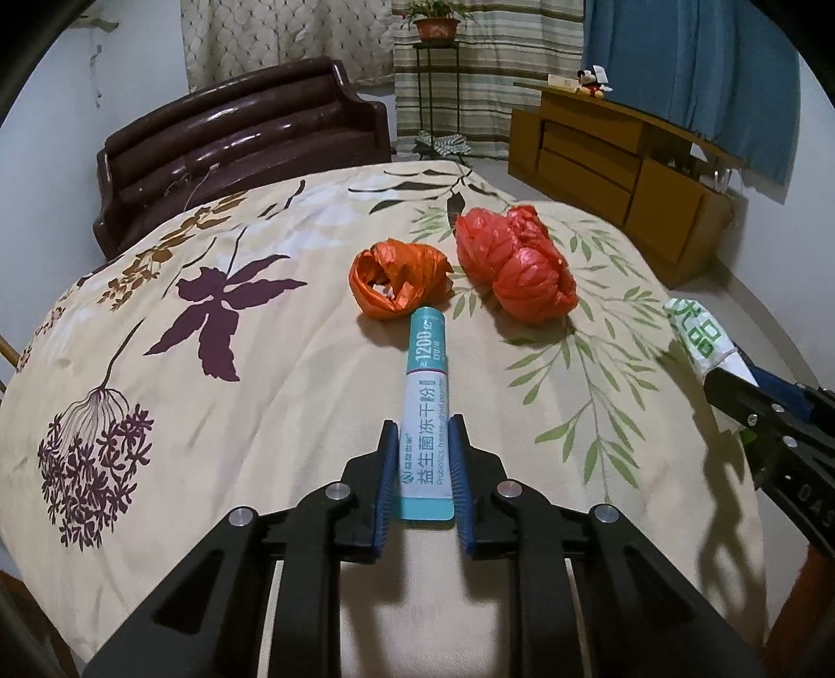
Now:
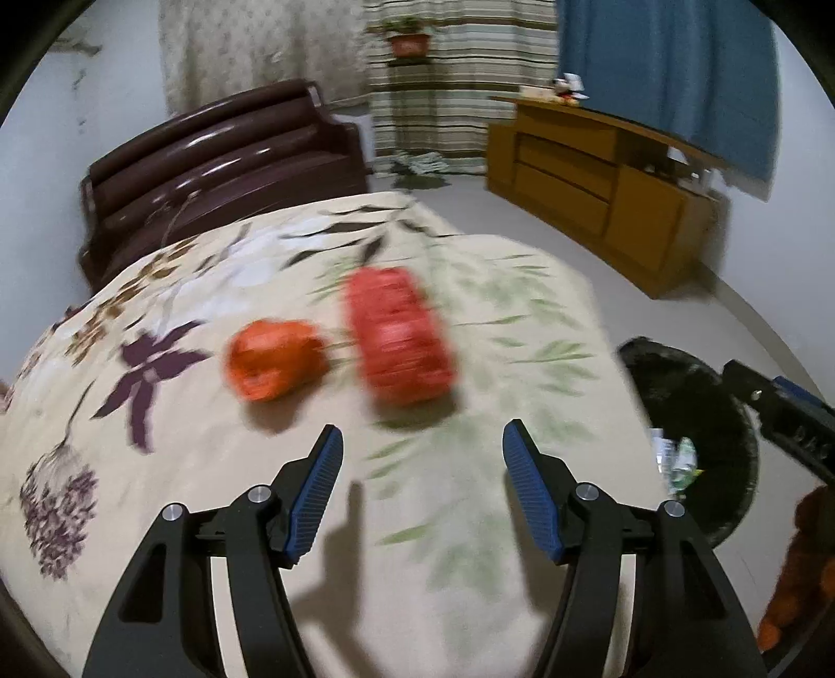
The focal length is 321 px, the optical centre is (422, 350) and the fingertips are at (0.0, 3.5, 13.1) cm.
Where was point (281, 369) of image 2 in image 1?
[416, 285]
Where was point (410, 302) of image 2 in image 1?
[540, 232]
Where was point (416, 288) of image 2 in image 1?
[540, 222]
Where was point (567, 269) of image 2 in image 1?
[624, 236]
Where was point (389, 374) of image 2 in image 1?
[536, 288]
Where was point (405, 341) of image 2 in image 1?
[544, 262]
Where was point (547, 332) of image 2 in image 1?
[625, 280]
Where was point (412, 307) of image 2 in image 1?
[542, 236]
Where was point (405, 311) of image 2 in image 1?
[538, 238]
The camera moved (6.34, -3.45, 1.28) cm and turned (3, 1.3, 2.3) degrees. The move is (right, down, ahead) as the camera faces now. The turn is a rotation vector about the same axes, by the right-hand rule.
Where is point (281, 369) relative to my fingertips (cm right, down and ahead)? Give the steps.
Match in image 1: (416, 285)
Lens distortion: too large to triangulate
Estimated depth ~ 14.6 cm
Right of the camera ~ -6.9 cm
Down from the camera ~ 0.9 cm
From the fingertips = (right, down, depth) - fingertips = (-6.9, 0.9, 14.6) - (0.0, 3.5, 13.1) = (-6.9, -2.6, 1.5) cm
Between the fingers? no
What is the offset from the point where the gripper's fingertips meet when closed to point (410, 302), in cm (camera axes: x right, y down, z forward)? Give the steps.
Match in image 1: (540, 232)
Lens distortion: too large to triangulate
Estimated depth ~ 14.8 cm
Right of the camera = (x - centre x) * depth / focal length = (410 - 422) * 14.8 / 321 = -0.6 cm
Down from the camera = (y - centre y) * depth / focal length = (302 - 350) * 14.8 / 321 = -2.2 cm
From the fingertips = (right, down, depth) - fingertips = (-0.6, -2.2, 14.8) - (0.0, 3.5, 13.1) = (-0.6, -5.7, 1.7) cm
Between the fingers? no
